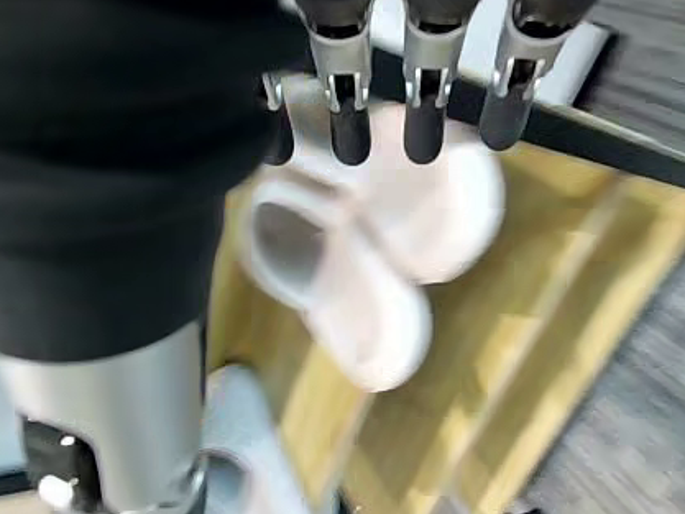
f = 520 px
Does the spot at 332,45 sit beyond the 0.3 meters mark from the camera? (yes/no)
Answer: no
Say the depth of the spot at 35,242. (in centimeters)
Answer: 4.5 centimeters
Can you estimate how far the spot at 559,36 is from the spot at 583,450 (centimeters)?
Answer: 70.6 centimeters
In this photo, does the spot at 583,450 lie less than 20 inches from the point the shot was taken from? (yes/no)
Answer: no
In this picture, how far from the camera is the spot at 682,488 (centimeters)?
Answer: 59.5 centimeters
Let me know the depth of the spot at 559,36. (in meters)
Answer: 0.114 meters
